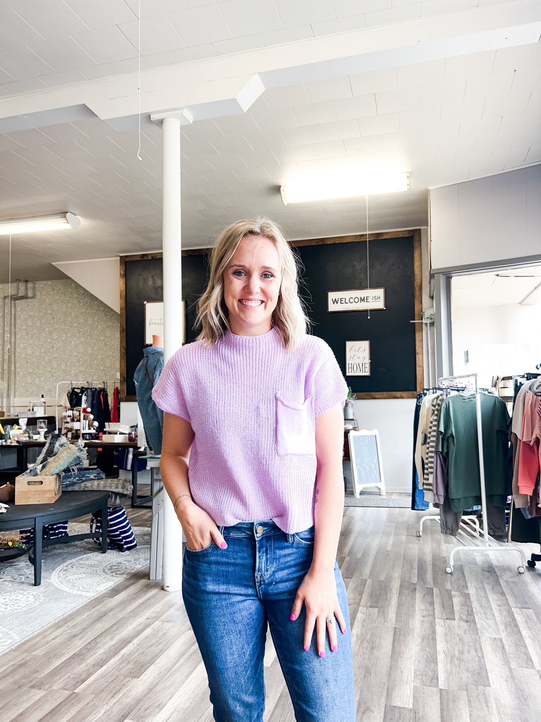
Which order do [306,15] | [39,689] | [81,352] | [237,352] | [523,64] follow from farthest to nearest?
[81,352] → [523,64] → [306,15] → [39,689] → [237,352]

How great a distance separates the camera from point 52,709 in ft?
6.96

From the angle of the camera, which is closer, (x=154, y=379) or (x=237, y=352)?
(x=237, y=352)

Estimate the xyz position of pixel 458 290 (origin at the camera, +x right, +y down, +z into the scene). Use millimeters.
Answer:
(1949, -730, 5660)

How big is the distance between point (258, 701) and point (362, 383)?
623 centimetres

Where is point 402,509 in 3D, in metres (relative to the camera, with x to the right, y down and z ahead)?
(1.41, 1.59, 5.83)

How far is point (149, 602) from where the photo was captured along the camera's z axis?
3.23m

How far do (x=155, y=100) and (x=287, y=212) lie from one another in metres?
2.93

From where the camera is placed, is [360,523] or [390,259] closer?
[360,523]

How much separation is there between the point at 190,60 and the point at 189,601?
136 inches

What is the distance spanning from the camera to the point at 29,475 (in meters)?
3.98

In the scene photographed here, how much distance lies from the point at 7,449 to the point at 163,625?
5.30 metres

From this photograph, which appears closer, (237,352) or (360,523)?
(237,352)

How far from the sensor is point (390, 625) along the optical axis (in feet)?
9.43

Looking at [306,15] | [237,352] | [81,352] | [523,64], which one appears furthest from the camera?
[81,352]

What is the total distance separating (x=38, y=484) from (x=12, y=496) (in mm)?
227

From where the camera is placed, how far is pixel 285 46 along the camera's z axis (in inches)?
131

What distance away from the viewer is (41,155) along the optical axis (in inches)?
192

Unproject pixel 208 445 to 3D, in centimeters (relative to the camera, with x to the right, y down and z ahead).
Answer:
(-12, 16, 105)

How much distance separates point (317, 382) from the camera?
1.04 metres

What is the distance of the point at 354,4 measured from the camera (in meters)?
3.00

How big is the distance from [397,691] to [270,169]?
14.4ft

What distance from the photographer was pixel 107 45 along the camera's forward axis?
10.9 feet
